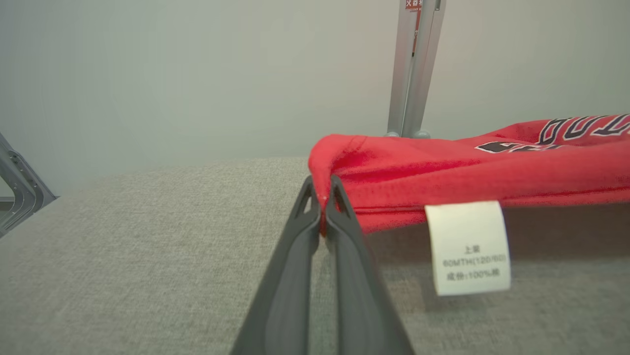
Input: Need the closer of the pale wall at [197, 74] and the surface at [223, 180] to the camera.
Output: Closer: the surface at [223, 180]
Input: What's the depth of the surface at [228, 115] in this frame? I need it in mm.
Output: Its depth is about 521mm.
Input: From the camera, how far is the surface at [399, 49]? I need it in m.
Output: That's 0.435m.
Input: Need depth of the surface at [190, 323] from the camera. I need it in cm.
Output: 11.1cm.
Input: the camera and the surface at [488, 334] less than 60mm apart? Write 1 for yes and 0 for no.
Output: 0
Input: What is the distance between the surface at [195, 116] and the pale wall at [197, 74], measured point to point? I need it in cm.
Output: Estimated: 9.3cm.
